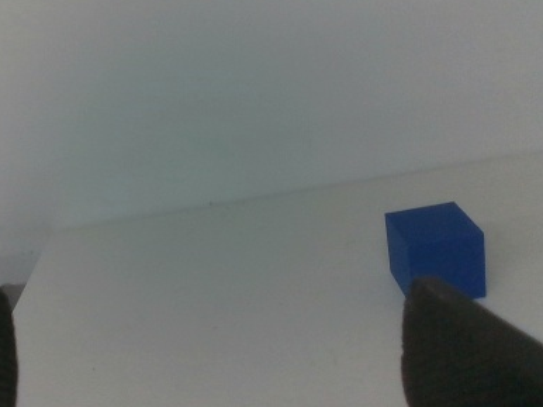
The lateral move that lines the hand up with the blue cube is 162 mm right.
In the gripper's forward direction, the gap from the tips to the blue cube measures 276 mm.
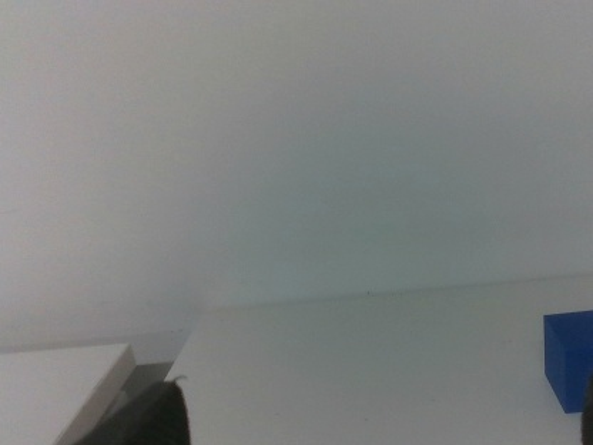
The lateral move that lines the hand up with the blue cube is 149 mm right.
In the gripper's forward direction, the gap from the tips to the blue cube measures 284 mm.
